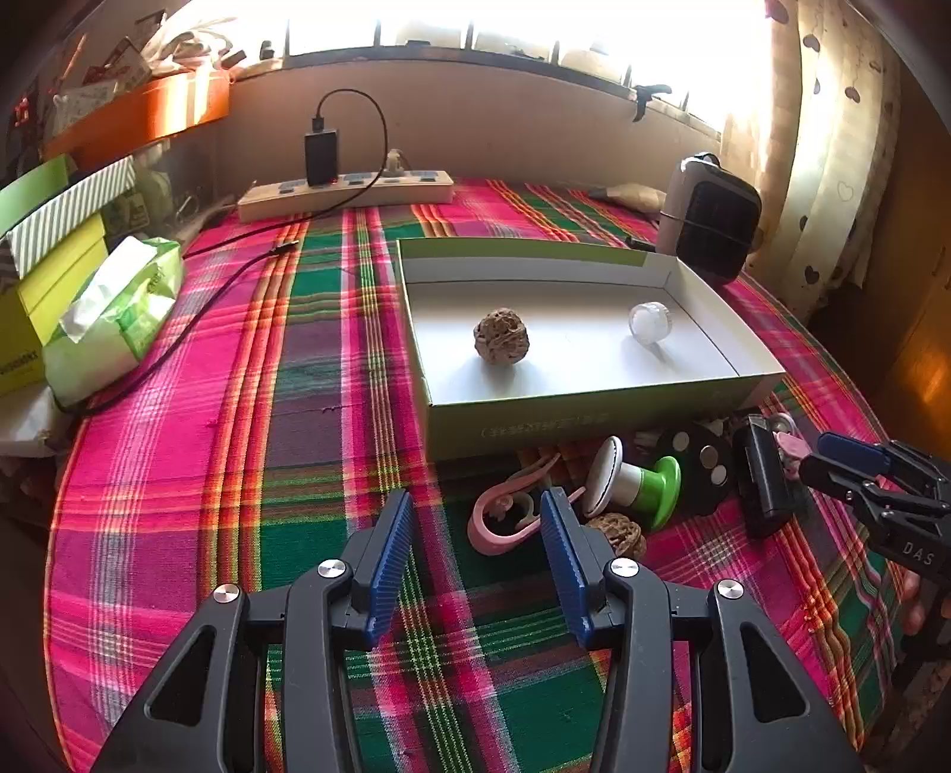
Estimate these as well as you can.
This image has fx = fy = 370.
If the pink hook clip tows the black disc behind it, which way is the pair heading in the image, right or left?
1: right
2: left
2

Would tapping the black disc from the left move it closer to the middle of the image?
1: no
2: yes
1

Trimming one side off the image so that the black block at <764, 476> stays in, which side goes, the right or left?
1: right
2: left
2

If someone said the black block at <764, 476> is nearer the camera than the power strip, would they be wrong or right?
1: right
2: wrong
1

If the power strip is nudged a bit to the left in the camera view, does the horizontal gap between it and the black block at <764, 476> shrink?
1: yes
2: no
2

For an observer way out past the power strip and the walnut, facing the camera, which would be the foreground object, the power strip or the walnut?
1: the power strip
2: the walnut
1

